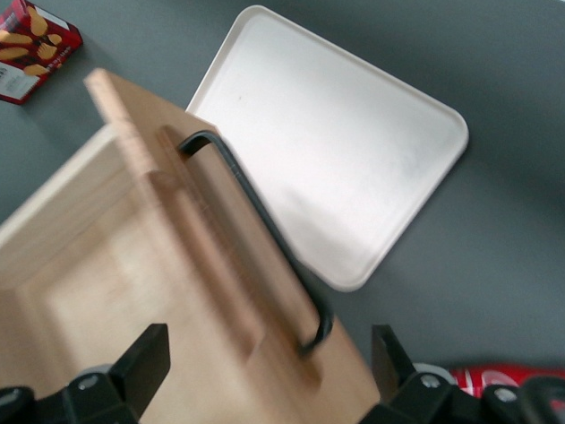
<question>Between pixel 164,208 and pixel 523,12, which is at greater depth?</question>
<answer>pixel 523,12</answer>
<question>Compare pixel 250,18 with the handle located at 271,227: which one is closer to the camera?</question>
<answer>the handle located at 271,227</answer>
<question>please estimate depth for pixel 231,388
Use inches.</question>
<answer>10.9 inches</answer>
<question>In this photo, does pixel 260,397 lie less than 3 inches from the point the shot was taken from? (yes/no)</question>
<answer>no</answer>
<question>depth from camera for pixel 220,177
Use inches.</question>
<answer>9.9 inches</answer>
<question>The handle located at 271,227 from pixel 523,12, distance in inches?</question>
<answer>16.8 inches</answer>
